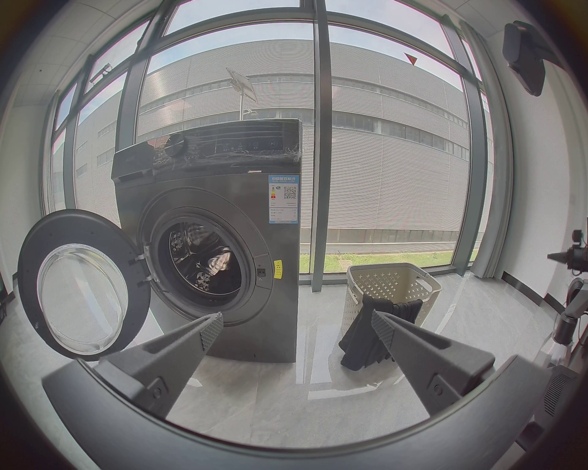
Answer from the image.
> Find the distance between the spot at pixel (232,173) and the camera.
about 32.6 cm
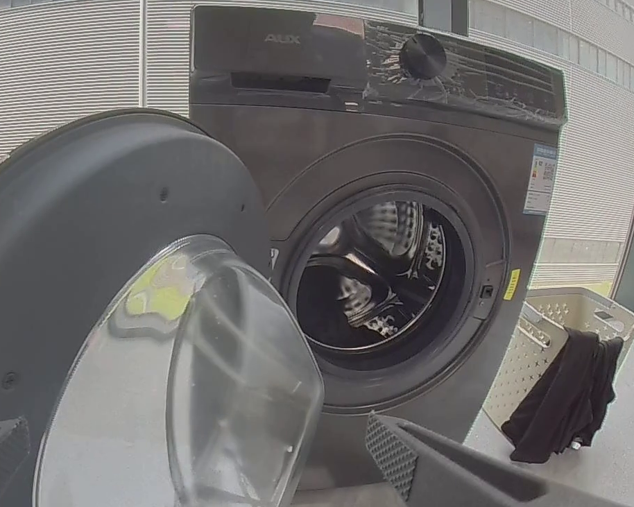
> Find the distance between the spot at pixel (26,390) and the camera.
about 11.0 cm
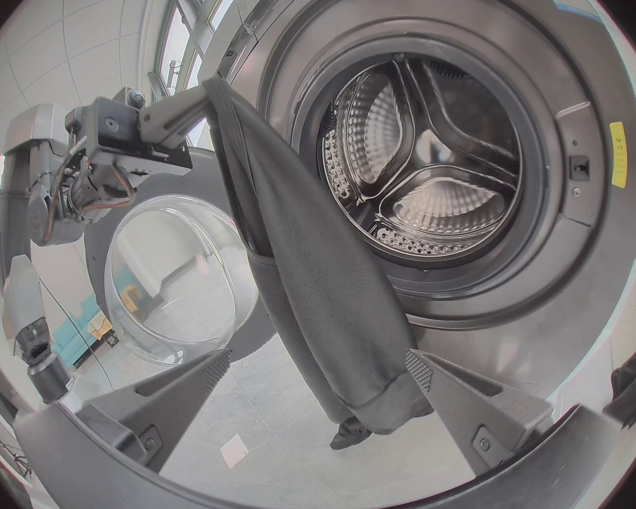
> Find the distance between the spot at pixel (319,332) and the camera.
about 12.9 cm
